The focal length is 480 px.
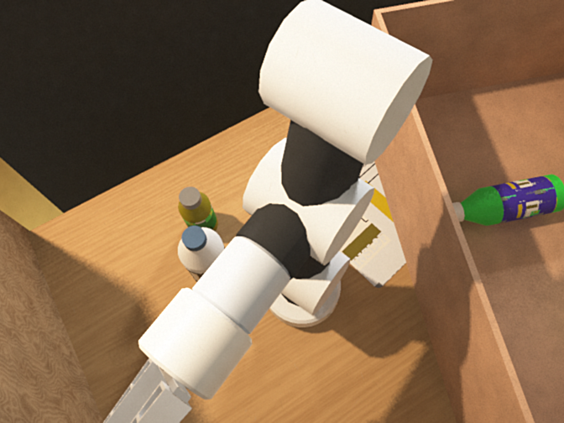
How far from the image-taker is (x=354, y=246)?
74.4cm

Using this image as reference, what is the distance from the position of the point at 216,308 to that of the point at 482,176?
1.855 feet

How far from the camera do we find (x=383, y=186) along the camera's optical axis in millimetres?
774

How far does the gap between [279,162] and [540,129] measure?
0.59 m

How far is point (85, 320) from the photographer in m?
0.72

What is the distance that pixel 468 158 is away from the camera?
0.80m

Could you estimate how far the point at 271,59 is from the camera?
329 mm

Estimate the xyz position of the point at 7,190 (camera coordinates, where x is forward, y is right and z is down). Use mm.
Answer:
(1586, -897, -70)

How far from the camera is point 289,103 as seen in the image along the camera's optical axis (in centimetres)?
34.0

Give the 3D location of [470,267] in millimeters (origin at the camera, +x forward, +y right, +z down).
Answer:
(498, 197, 58)

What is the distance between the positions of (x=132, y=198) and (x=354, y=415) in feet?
1.57

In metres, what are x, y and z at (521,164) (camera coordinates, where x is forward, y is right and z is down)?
(0.786, 0.395, -0.077)

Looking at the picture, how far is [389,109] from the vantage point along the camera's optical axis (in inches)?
12.14

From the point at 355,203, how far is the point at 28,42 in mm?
650

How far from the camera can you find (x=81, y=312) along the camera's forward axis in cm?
72.1

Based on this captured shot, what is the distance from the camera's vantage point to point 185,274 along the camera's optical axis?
0.74 metres

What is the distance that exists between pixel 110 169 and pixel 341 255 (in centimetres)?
74.1
